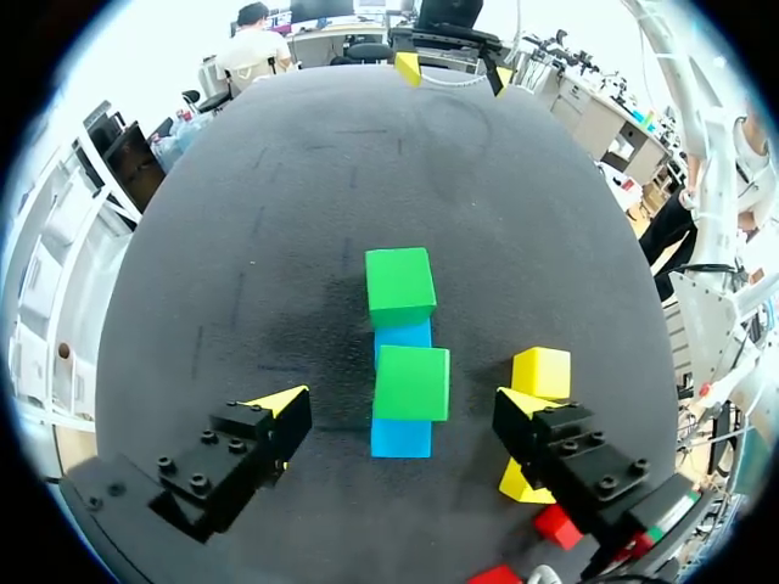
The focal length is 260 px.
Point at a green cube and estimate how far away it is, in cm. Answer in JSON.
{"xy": [412, 376], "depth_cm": 10.1}
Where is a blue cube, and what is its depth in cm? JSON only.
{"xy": [396, 438], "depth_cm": 11.5}
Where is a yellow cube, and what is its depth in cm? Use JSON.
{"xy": [542, 370], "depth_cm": 13.4}
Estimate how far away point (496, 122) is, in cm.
30.9
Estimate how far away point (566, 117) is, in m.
1.225
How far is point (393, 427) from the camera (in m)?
0.117
